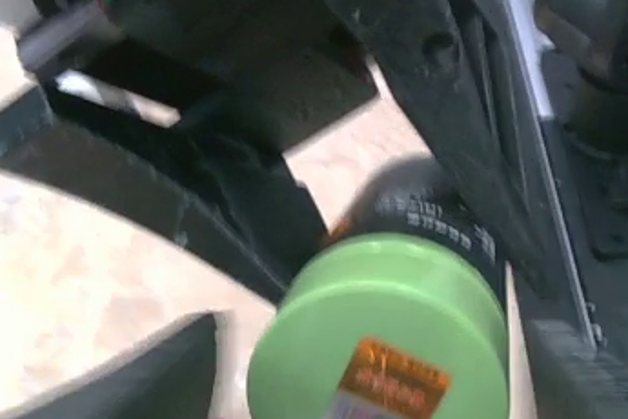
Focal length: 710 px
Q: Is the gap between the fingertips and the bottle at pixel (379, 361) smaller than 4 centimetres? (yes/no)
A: Yes
